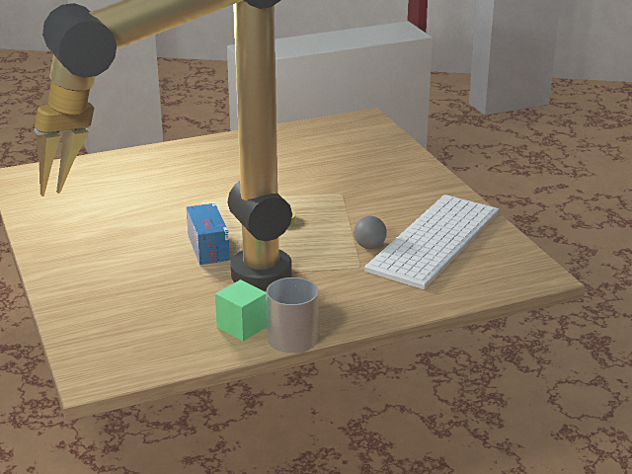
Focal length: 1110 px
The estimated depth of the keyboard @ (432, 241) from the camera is 2.22 m.
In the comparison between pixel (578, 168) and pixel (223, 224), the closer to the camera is pixel (223, 224).
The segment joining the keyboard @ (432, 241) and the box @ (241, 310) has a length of 0.49 m.
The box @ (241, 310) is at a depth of 1.92 m.
